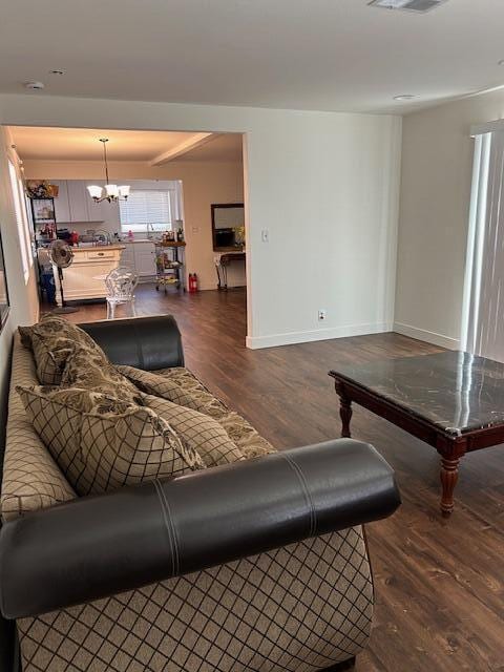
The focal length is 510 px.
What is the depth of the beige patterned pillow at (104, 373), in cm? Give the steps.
Opposite edges: (62, 373), (139, 392)
True size ≈ 27.0 cm
Size in pixels = √((139 - 62)² + (392 - 373)²) = 79 px
Depth = focal length · true size / size in pixels = 510 · 27.0 / 79 = 174.3 cm
